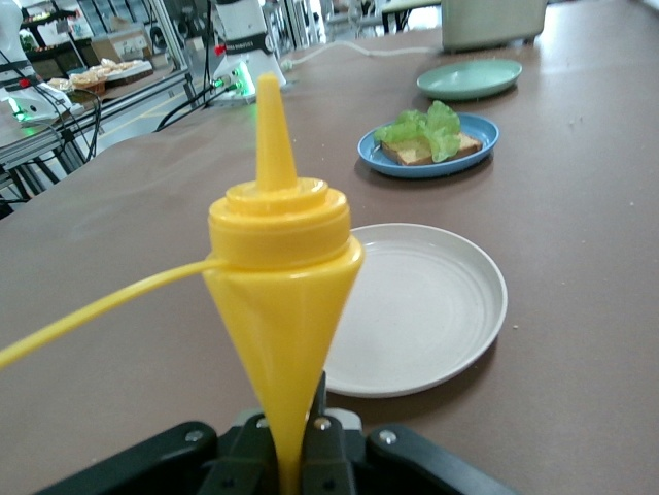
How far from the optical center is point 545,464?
0.739 feet

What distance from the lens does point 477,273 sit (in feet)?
1.124

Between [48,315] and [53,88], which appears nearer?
[48,315]

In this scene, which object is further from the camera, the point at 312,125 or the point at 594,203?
the point at 312,125

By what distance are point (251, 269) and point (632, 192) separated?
47.0cm

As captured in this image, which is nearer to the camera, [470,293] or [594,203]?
[470,293]

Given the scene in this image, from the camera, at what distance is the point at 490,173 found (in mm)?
509

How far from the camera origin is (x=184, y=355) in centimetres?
34.8

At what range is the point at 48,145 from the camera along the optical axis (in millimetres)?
1391

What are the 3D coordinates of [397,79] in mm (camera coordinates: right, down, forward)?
(157, -404, 949)

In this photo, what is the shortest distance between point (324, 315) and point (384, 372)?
200mm

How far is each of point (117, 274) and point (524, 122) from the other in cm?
62.0

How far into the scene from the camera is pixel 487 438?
0.243 meters

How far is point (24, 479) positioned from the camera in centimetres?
27.9

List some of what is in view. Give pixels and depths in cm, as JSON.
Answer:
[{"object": "blue plate", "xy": [475, 158], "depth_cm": 50.2}, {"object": "bottle", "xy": [280, 278], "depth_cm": 9.9}, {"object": "mint-green plate", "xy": [467, 79], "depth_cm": 83.2}, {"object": "beige-white plate", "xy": [443, 309], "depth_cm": 32.9}]

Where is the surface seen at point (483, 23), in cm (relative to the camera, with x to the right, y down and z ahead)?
(39.4, -58.7, 102.7)

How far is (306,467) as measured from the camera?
92mm

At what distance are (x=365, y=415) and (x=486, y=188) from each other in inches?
12.89
